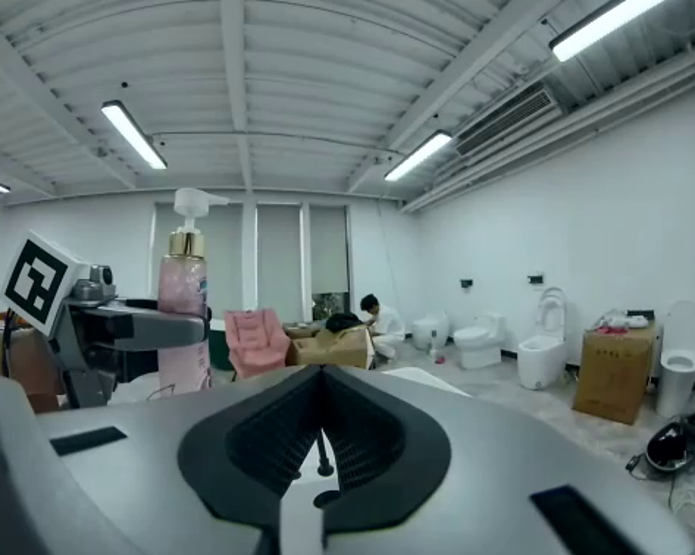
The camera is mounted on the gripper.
Q: I'm trying to tell which is farther from the camera, the surface at 497,150 or the surface at 271,276.
A: surface at 271,276
Q: what's the real distance the surface at 144,193 to the surface at 271,354
Report lengths in cm. Roughly is fine. Digits only.
A: 340
Q: Tell me the distance from the viewpoint to the surface at 350,132. Report lengths in cm. Roughly is fine. Digits only.
A: 225
